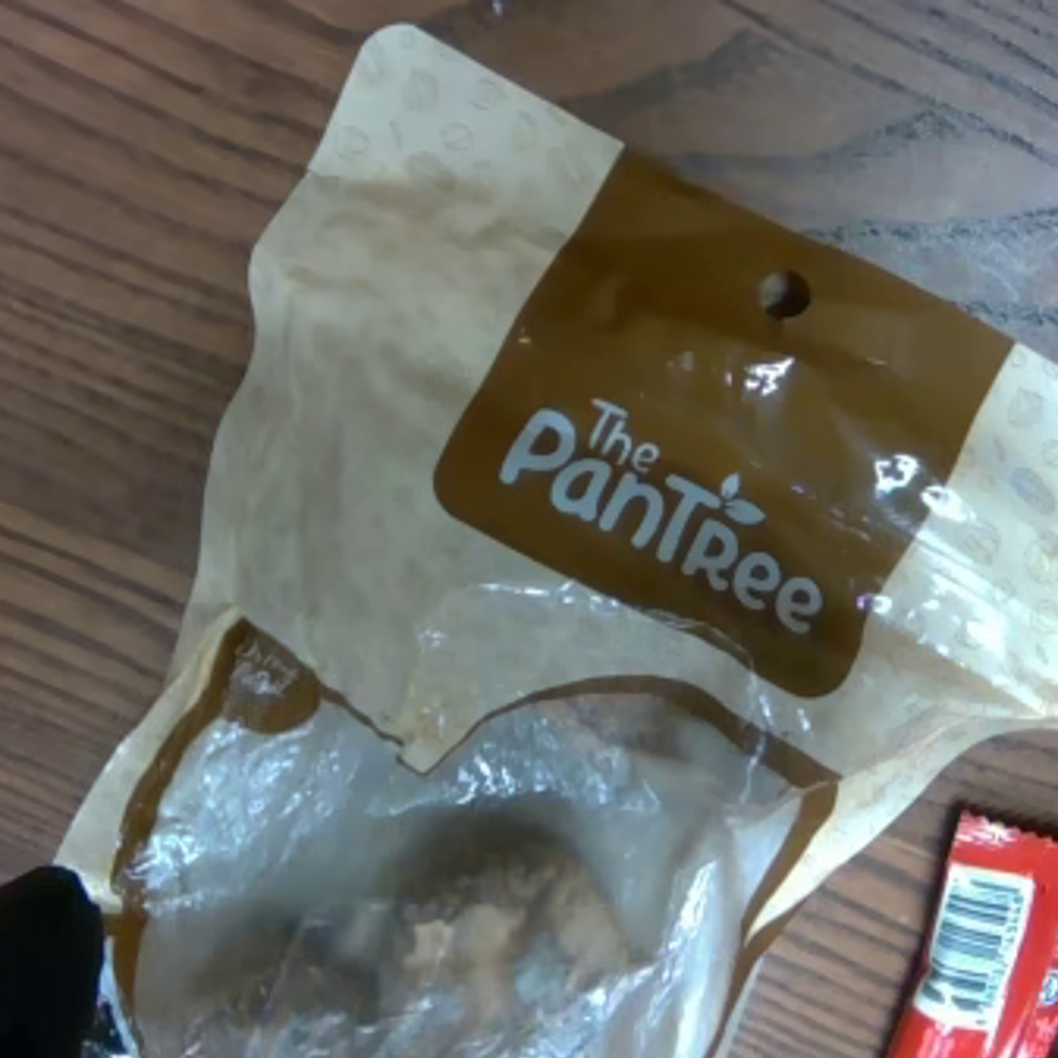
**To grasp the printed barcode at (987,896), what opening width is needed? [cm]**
1.4 cm

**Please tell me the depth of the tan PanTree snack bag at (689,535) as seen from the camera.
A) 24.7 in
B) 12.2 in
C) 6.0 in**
C

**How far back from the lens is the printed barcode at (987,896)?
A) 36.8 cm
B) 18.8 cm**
B

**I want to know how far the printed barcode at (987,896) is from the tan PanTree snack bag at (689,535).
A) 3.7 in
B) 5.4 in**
A

